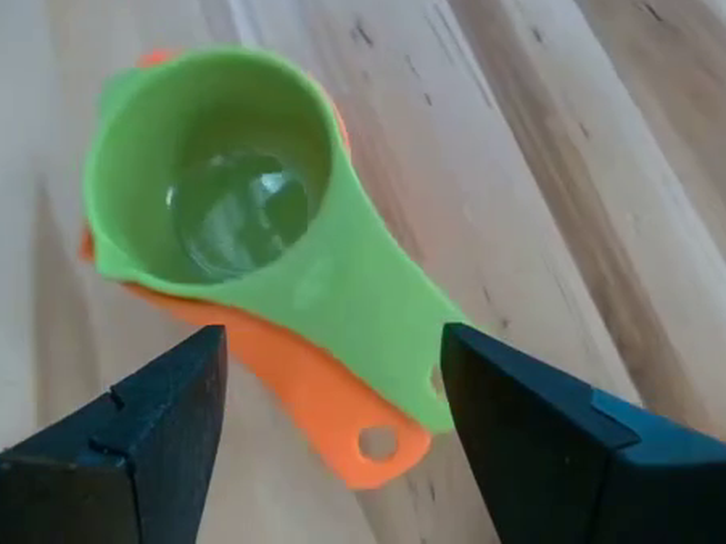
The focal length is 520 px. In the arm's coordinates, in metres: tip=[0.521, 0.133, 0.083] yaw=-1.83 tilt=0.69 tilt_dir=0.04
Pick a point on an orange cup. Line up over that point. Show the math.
Orange cup: pixel (314, 399)
Spot straight below the gripper: (358, 358)
Offset right in the image ≈ -0.013 m
Offset up in the image ≈ -0.010 m
Image right, in the arm's axes = (cos(yaw), sin(yaw)) = (cos(-1.83), sin(-1.83)) = (-0.256, -0.967)
Image up, in the arm's axes = (-sin(yaw), cos(yaw)) = (0.967, -0.256)
Move = offset right * image right + offset up * image up = -0.013 * (-0.256, -0.967) + (-0.010) * (0.967, -0.256) = (-0.006, 0.015) m
Target = tip + move = (0.521, 0.133) + (-0.006, 0.015) = (0.515, 0.148) m
Distance to move = sqrt((-0.006)^2 + 0.015^2) = 0.016 m
Lined up before the move (within 0.02 m)? 0.016 < 0.02, so yes
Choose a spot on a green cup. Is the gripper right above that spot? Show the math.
Green cup: pixel (218, 190)
Spot straight below the gripper: (358, 358)
Offset right in the image ≈ -0.057 m
Offset up in the image ≈ 0.070 m
Image right, in the arm's axes = (cos(yaw), sin(yaw)) = (cos(-1.83), sin(-1.83)) = (-0.256, -0.967)
Image up, in the arm's axes = (-sin(yaw), cos(yaw)) = (0.967, -0.256)
Move = offset right * image right + offset up * image up = -0.057 * (-0.256, -0.967) + 0.070 * (0.967, -0.256) = (0.082, 0.037) m
Target = tip + move = (0.521, 0.133) + (0.082, 0.037) = (0.603, 0.170) m
Distance to move = sqrt(0.082^2 + 0.037^2) = 0.090 m
Lined up (within 0.02 m)? 0.090 >= 0.02, so no
